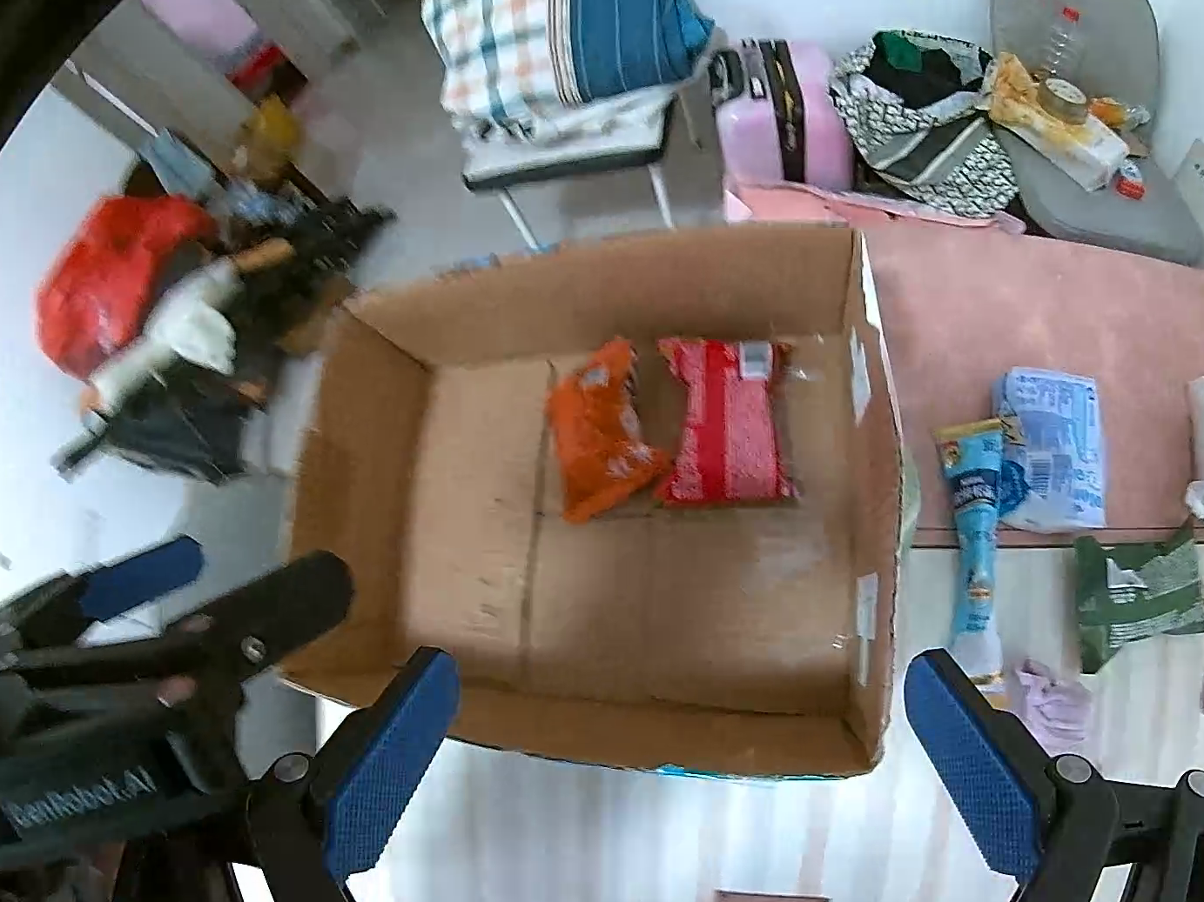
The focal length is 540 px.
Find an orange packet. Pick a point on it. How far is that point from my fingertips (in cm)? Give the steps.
Where the fingertips would meet: at (682, 645), depth ≈ 12.9 cm
Orange packet: at (598, 444), depth ≈ 29.6 cm
Forward = object depth - fingertip depth = 29.6 - 12.9 = 16.7 cm
Right of the fingertips ≈ -4.5 cm
Down from the fingertips ≈ -6.6 cm
Straight-line distance = √(forward² + right² + down²) = √(16.7² + (-4.5)² + (-6.6)²) = 18.5 cm
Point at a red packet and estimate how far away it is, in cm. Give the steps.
Pixel: (729, 435)
Edge pixels: (725, 342), (725, 504)
Apparent span = 504 - 342 = 162 px
Physical span ≈ 9.0 cm
Depth = focal length × physical span / apparent span = 540 × 9.0 / 162 = 30.0 cm
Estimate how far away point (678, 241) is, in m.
0.244
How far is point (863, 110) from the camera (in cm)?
65.0
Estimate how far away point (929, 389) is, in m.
0.301
